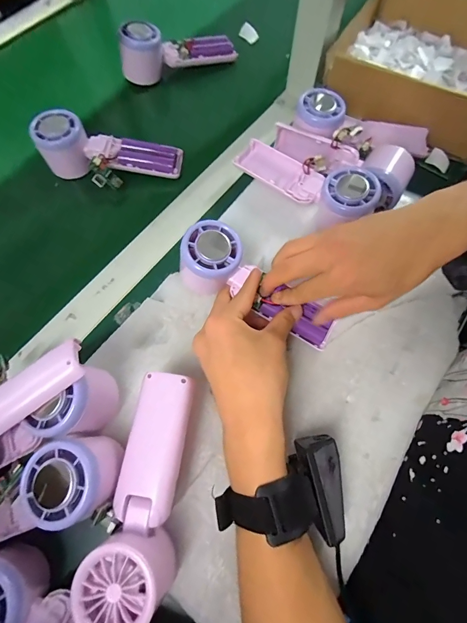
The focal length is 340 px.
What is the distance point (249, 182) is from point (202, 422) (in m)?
0.271

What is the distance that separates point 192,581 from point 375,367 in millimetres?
228

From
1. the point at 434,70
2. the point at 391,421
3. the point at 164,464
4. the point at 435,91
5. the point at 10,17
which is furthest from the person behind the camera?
the point at 10,17

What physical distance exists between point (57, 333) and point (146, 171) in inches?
8.37

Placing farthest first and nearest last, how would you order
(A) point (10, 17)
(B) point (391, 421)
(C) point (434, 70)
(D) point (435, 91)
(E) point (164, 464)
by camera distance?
(A) point (10, 17) > (C) point (434, 70) > (D) point (435, 91) > (B) point (391, 421) > (E) point (164, 464)

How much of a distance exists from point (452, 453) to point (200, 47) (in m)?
0.562

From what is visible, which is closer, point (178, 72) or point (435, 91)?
point (435, 91)

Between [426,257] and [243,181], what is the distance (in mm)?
229

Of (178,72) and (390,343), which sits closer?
(390,343)

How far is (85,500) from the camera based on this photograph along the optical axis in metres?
0.228

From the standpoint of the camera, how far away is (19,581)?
0.224 meters

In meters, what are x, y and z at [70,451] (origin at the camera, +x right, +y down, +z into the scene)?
(-0.114, 0.098, 0.236)

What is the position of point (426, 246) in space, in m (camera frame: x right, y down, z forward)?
(0.137, -0.046, 0.239)

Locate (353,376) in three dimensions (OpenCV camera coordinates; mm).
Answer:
(109, 60, 307)

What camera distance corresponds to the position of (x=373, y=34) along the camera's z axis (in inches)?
18.43

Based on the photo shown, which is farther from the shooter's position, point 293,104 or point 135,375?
point 293,104

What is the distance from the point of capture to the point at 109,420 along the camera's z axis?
0.285 metres

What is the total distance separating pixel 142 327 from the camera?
1.082 ft

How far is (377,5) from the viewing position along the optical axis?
1.569 feet

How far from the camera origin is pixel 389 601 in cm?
24.2

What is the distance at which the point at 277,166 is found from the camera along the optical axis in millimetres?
390

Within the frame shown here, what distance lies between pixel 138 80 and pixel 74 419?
456mm

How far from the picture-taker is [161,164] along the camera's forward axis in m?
0.403
